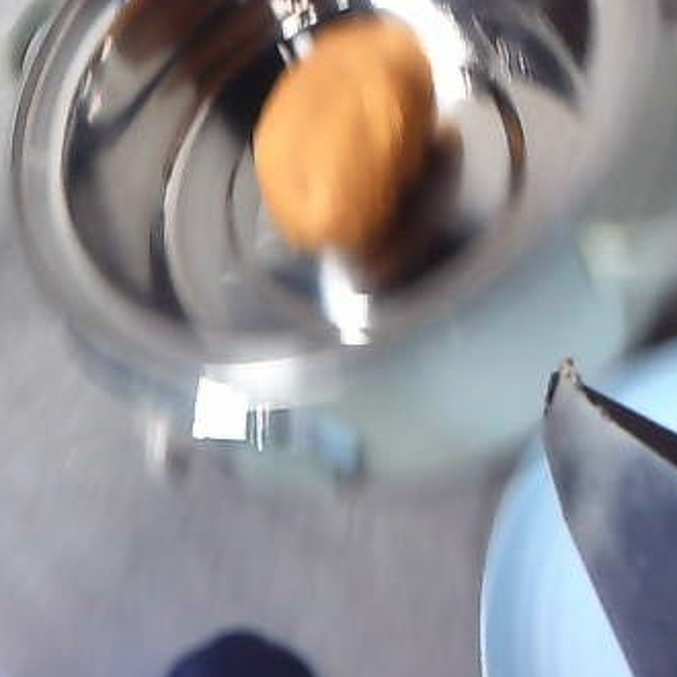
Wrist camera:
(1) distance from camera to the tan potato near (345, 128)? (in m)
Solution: I'd estimate 0.344 m.
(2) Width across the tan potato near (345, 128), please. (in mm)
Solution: Around 68 mm across.
